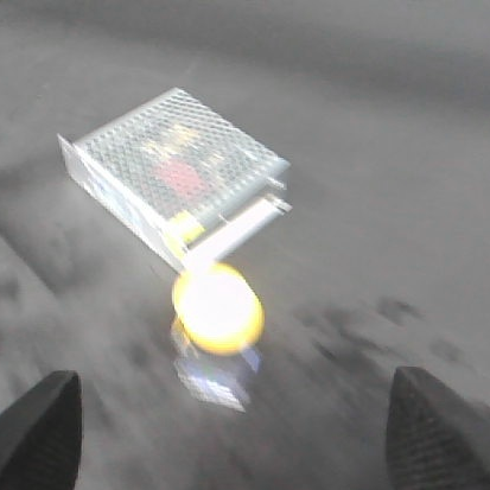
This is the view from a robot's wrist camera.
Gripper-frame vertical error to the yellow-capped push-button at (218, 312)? 2 inches down
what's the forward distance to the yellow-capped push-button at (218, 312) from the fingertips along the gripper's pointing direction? 6 inches
